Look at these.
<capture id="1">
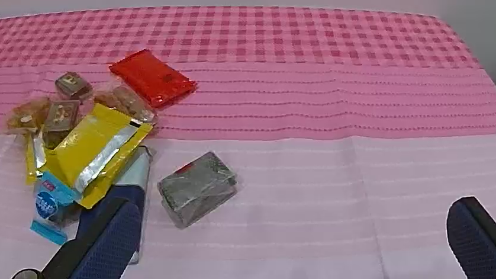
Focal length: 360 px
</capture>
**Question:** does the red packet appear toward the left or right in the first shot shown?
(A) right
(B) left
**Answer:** B

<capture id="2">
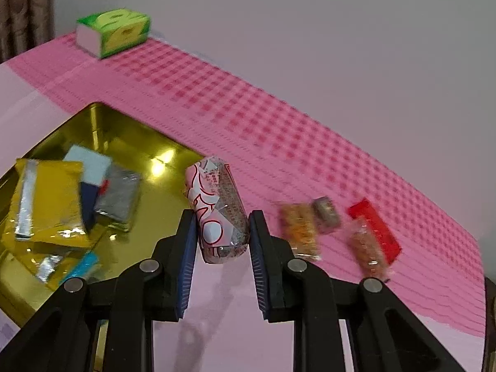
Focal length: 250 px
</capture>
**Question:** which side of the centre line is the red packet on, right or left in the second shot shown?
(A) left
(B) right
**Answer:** B

